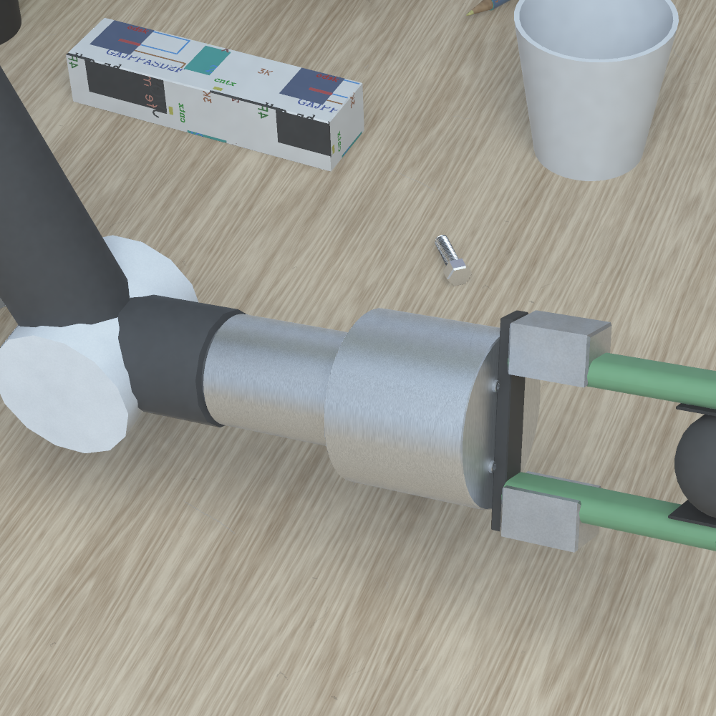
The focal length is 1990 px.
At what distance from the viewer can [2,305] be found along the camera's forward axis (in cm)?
106.5

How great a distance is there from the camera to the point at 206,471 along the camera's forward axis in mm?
971

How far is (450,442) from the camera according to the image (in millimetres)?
774

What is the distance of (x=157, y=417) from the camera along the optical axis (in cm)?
100.0

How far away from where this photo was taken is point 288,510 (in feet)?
3.117

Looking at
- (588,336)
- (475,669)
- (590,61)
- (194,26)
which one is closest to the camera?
(588,336)

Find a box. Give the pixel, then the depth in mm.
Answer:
(217, 93), 1149 mm

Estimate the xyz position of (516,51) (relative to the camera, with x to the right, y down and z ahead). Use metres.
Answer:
(0.098, -0.190, 1.233)

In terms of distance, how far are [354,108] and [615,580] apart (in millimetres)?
365

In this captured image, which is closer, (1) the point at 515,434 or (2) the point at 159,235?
(1) the point at 515,434

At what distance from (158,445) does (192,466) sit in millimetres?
23

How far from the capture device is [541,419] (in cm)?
99.1

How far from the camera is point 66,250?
0.839 metres

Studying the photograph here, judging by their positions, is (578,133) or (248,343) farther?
(578,133)

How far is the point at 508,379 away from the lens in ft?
2.589

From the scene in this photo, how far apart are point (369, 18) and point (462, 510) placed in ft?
1.419

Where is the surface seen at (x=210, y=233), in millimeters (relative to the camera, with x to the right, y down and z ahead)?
(-83, -70, 1109)

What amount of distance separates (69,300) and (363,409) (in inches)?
5.72
